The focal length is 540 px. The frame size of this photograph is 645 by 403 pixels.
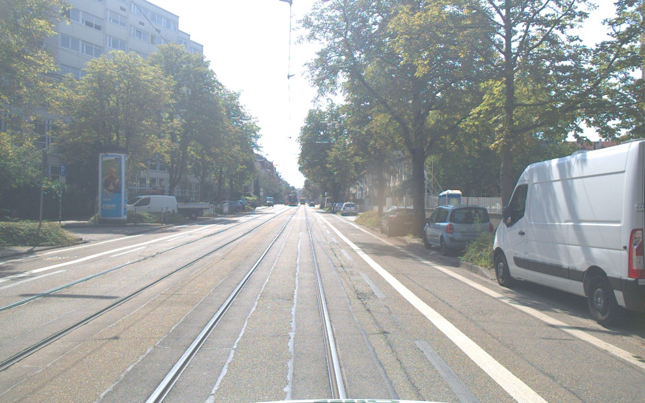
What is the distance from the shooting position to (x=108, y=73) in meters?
31.2

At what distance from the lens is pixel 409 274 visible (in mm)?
12255

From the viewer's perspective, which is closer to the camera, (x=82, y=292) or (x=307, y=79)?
(x=82, y=292)

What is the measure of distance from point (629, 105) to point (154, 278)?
10954 mm

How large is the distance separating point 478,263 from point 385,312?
670cm

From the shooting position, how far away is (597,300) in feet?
26.0

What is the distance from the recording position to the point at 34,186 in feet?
96.5

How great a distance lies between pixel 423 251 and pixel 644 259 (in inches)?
497

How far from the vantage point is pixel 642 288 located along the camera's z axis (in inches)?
270

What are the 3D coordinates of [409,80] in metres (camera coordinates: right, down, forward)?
(2.94, -4.04, 19.57)

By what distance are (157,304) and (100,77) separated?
1091 inches

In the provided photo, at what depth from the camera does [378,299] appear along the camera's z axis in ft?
29.2

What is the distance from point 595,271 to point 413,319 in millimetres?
3020

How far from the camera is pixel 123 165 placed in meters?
30.9

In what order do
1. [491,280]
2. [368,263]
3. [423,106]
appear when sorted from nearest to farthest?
1. [491,280]
2. [368,263]
3. [423,106]

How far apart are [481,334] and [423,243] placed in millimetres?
15558

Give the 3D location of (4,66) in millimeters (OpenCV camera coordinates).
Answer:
(-10507, -4085, 17620)

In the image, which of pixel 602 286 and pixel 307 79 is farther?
pixel 307 79

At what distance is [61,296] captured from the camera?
8440 millimetres

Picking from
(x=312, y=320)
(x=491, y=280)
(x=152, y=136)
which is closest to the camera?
(x=312, y=320)

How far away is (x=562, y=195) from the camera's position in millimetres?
8924

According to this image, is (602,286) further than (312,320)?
Yes

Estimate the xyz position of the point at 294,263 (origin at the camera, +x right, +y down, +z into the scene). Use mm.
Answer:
(-829, 1559, 13667)
